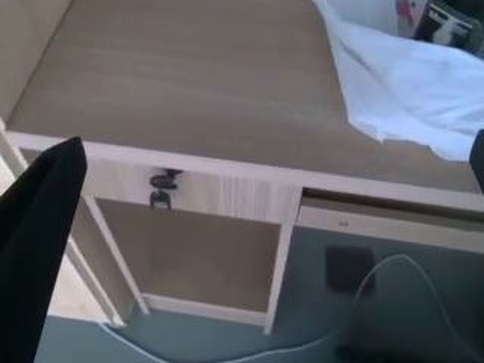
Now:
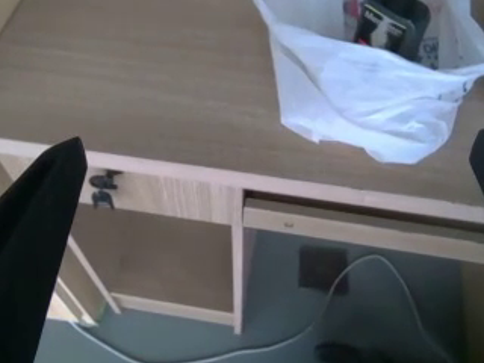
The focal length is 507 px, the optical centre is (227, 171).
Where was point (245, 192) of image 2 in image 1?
[304, 191]
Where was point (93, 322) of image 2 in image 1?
[122, 323]
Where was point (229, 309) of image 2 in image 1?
[262, 309]
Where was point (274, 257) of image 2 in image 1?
[301, 257]
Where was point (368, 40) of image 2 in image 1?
[431, 39]
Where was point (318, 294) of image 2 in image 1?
[347, 293]
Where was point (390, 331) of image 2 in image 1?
[420, 331]
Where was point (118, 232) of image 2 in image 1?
[150, 232]
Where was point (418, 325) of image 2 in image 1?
[447, 324]
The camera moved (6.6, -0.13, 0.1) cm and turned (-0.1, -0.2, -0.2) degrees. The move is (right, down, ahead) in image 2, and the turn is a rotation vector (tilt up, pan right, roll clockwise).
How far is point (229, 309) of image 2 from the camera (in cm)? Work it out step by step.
Match in image 1: (262, 309)
Lens distortion: small
Corrected for the turn = (262, 309) rotated by (0.1, 0.2, 0.2) degrees = (263, 308)
Parallax in x = 263 - 229 = 34 px
Pixels from centre = 263 - 227 = 36 px
Depth = (focal length × move right - pixels from centre × move ahead) / parallax = (507 × 6.6 - 36 × 0.1) / 34 = (3346.2 - 3.6) / 34 = 3342.6 / 34 = 98.3 cm
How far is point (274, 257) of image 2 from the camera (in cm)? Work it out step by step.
Match in image 1: (301, 257)
Lens distortion: small
Corrected for the turn = (301, 257) rotated by (0.1, 0.2, 0.2) degrees = (302, 256)
Parallax in x = 302 - 274 = 28 px
Pixels from centre = 302 - 227 = 75 px
Depth = (focal length × move right - pixels from centre × move ahead) / parallax = (507 × 6.6 - 75 × 0.1) / 28 = (3346.2 - 7.5) / 28 = 3338.7 / 28 = 119.2 cm
